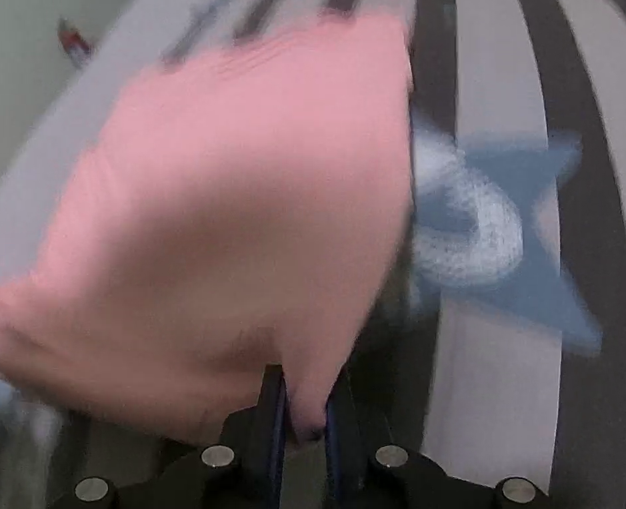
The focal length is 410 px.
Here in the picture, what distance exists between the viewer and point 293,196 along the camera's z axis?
0.521 feet

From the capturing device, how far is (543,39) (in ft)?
0.85

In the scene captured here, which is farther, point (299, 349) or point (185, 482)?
point (299, 349)

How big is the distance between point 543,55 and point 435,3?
0.433 ft

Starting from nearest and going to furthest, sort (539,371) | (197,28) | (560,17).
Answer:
(539,371) < (560,17) < (197,28)

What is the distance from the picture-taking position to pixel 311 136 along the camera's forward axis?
0.17 m

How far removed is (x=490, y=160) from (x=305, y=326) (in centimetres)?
15.6

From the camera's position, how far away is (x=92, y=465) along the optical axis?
20.5cm

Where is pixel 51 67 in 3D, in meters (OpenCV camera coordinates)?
(-1.291, -0.952, 1.601)

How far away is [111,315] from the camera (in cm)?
15.6

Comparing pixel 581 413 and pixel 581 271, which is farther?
pixel 581 271

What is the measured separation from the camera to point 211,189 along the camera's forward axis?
165 millimetres

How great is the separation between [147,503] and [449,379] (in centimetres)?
14.1

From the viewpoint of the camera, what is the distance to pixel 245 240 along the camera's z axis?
6.08 inches

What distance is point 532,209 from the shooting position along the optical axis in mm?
194

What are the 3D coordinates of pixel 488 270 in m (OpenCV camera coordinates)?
(0.085, 0.007, 0.188)

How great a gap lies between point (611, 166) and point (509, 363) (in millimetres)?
134

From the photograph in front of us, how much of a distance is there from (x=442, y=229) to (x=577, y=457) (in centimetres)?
13.1

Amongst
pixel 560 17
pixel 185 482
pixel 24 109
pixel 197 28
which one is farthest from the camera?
pixel 24 109

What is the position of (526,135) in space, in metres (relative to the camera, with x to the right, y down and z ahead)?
(0.129, -0.073, 0.219)

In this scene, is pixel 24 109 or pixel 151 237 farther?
pixel 24 109

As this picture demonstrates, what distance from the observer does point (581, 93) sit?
0.22 m

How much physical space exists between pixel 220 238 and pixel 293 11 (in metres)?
0.36
